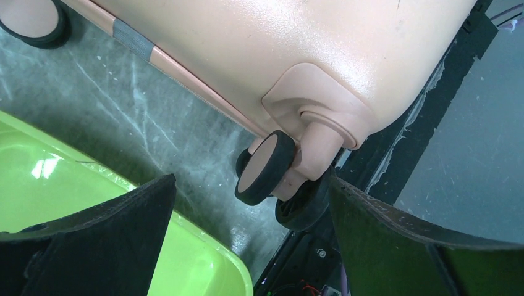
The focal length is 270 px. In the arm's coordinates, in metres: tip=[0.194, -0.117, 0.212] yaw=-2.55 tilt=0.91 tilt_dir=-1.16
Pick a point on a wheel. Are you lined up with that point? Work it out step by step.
Wheel: pixel (270, 161)
Going straight down, the gripper lands at: (243, 176)
Error right in the picture ≈ 0.014 m
Error up in the picture ≈ 0.010 m
Picture right, in the arm's axes = (cos(yaw), sin(yaw)) = (cos(-2.55), sin(-2.55)) = (-0.830, -0.558)
Picture up, in the arm's axes = (-sin(yaw), cos(yaw)) = (0.558, -0.830)
Move = error right × picture right + error up × picture up = 0.014 × (-0.830, -0.558) + 0.010 × (0.558, -0.830) = (-0.006, -0.016) m
New position = tip + move = (0.194, -0.117) + (-0.006, -0.016) = (0.188, -0.133) m
Distance to move = √((-0.006)² + (-0.016)²) = 0.017 m
Lined up (within 0.02 m)? 0.017 < 0.02, so yes
